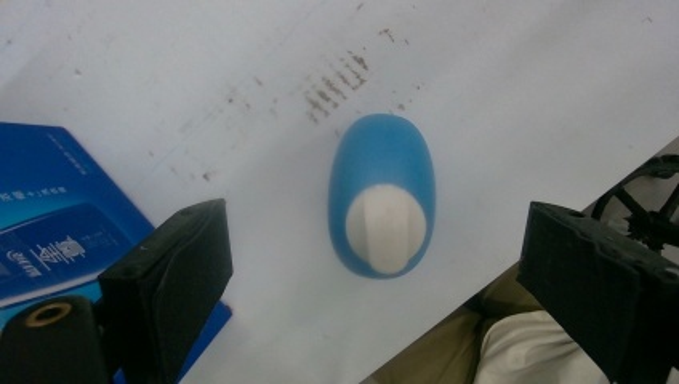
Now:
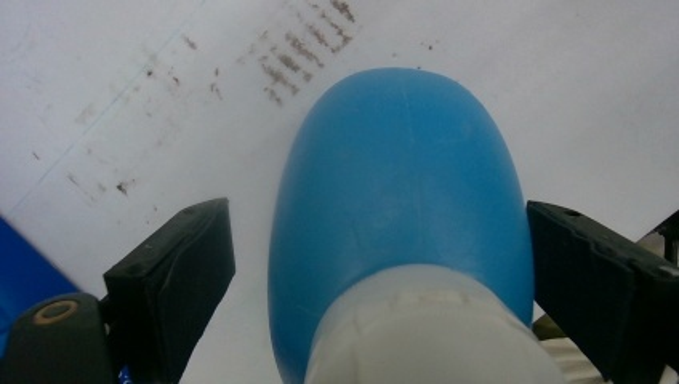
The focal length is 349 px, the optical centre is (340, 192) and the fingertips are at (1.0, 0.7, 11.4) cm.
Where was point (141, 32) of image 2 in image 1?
[226, 74]
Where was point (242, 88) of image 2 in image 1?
[292, 112]
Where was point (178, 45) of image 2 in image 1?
[250, 83]
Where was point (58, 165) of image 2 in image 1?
[165, 160]
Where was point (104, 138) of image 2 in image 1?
[197, 143]
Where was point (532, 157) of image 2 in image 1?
[490, 165]
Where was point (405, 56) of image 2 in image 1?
[401, 93]
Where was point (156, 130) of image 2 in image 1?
[231, 138]
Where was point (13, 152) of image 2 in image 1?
[137, 151]
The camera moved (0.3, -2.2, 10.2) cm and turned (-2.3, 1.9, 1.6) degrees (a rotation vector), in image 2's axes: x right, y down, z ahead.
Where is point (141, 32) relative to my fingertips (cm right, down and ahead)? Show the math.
In image 1: (226, 74)
Lens distortion: small
Corrected for the turn = (226, 74) rotated by (2.3, -1.9, -1.6) degrees = (208, 60)
Parallax in x = 208 - 141 = 67 px
Pixels from centre = 208 - 340 = -132 px
Depth = (focal length * move right - pixels from centre * move ahead) / parallax = (349 * 0.3 - (-132) * 10.2) / 67 = (104.7 - (-1346.4)) / 67 = 1451.1 / 67 = 21.7 cm
Right of the camera = (x - centre x) * depth / focal length = (141 - 340) * 21.7 / 349 = -12.4 cm
Down from the camera = (y - centre y) * depth / focal length = (32 - 192) * 21.7 / 349 = -9.9 cm
From the fingertips = (right, down, depth) - fingertips = (-12.4, -9.9, 21.7) - (1.0, 0.7, 11.4) = (-13.4, -10.6, 10.3) cm
Between the fingers? no
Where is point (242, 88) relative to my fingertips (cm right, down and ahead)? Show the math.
In image 1: (292, 112)
Lens distortion: small
Corrected for the turn = (292, 112) rotated by (2.3, -1.9, -1.6) degrees = (277, 98)
Parallax in x = 277 - 242 = 35 px
Pixels from centre = 277 - 340 = -63 px
Depth = (focal length * move right - pixels from centre * move ahead) / parallax = (349 * 0.3 - (-63) * 10.2) / 35 = (104.7 - (-642.6)) / 35 = 747.3 / 35 = 21.4 cm
Right of the camera = (x - centre x) * depth / focal length = (242 - 340) * 21.4 / 349 = -6.0 cm
Down from the camera = (y - centre y) * depth / focal length = (88 - 192) * 21.4 / 349 = -6.4 cm
From the fingertips = (right, down, depth) - fingertips = (-6.0, -6.4, 21.4) - (1.0, 0.7, 11.4) = (-7.0, -7.1, 10.0) cm
Between the fingers? no
